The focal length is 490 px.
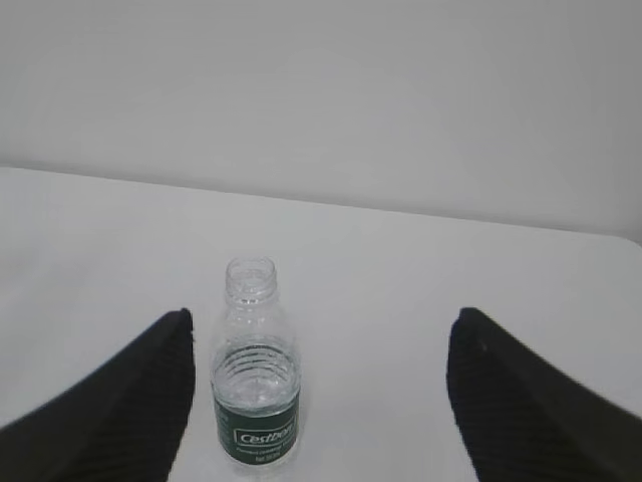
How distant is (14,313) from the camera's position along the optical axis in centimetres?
47.0

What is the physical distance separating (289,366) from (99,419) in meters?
0.242

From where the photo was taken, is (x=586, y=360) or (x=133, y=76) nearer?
(x=586, y=360)

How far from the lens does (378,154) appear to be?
624mm

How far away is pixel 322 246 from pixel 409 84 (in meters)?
0.211

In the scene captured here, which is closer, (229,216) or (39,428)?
(39,428)

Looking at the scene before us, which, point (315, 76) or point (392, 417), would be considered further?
point (315, 76)

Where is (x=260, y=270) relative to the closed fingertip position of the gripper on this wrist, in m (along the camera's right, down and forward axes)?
(-0.035, 0.002, 0.162)

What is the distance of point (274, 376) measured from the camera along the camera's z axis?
30.3 centimetres

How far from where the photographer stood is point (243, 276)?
0.912ft

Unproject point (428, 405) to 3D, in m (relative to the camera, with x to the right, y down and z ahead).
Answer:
(0.087, 0.150, 0.407)

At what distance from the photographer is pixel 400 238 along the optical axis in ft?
1.939

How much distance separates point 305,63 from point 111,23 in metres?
0.229

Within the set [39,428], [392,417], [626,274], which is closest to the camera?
[39,428]

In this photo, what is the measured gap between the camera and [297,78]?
22.86 inches

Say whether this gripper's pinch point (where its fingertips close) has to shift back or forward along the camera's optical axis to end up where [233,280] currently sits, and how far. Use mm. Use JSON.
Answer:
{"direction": "forward", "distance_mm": 155}

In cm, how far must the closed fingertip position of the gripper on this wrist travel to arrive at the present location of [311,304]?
37.9

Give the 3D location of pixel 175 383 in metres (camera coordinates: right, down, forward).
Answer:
(-0.031, 0.034, 0.104)

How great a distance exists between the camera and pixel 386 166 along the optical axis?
0.633 metres

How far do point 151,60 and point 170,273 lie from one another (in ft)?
0.859

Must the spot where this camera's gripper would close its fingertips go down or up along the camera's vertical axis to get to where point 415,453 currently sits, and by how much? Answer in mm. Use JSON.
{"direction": "down", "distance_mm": 147}

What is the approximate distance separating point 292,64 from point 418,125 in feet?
0.543

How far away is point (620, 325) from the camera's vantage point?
1.594 feet

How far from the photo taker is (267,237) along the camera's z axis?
0.584m

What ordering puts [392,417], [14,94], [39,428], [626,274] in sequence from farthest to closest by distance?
[14,94] → [626,274] → [392,417] → [39,428]

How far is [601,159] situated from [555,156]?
0.051 m

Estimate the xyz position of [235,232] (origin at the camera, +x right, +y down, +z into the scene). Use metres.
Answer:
(-0.106, 0.012, 0.589)
